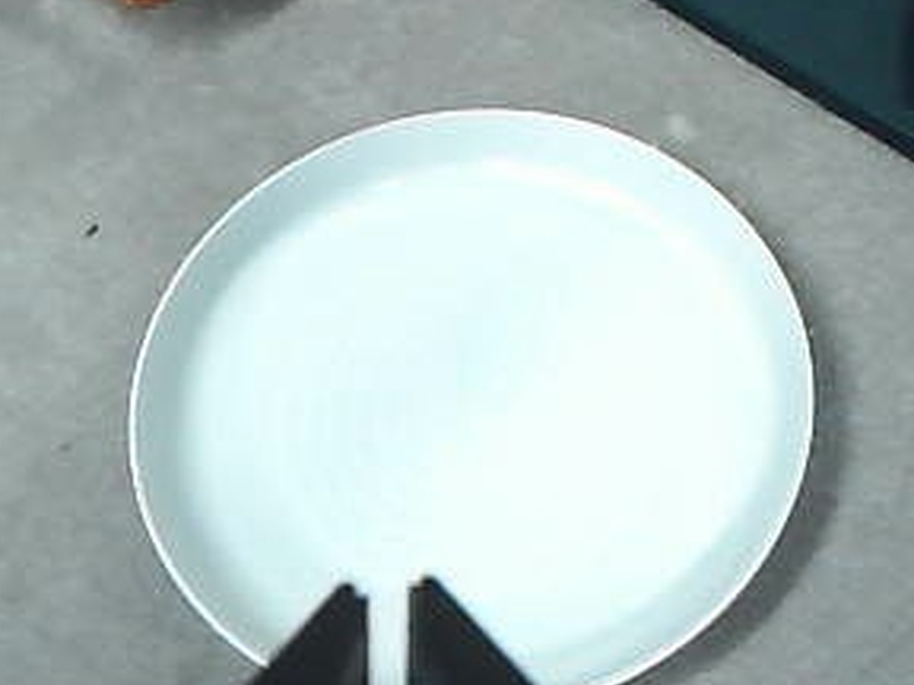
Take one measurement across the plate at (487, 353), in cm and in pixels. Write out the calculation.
Actual size ≈ 18.4 cm
Opposite edges: (131, 412), (810, 412)
Size in pixels = 810 - 131 = 679 px
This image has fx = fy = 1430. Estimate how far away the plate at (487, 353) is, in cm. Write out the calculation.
Depth = focal length * actual size / size in pixels = 1430 * 18.4 / 679 = 38.8 cm
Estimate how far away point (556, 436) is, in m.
0.391
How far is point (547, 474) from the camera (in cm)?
38.6
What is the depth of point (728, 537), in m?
0.364
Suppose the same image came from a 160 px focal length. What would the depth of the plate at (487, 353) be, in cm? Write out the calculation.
Depth = focal length * actual size / size in pixels = 160 * 18.4 / 679 = 4.3 cm
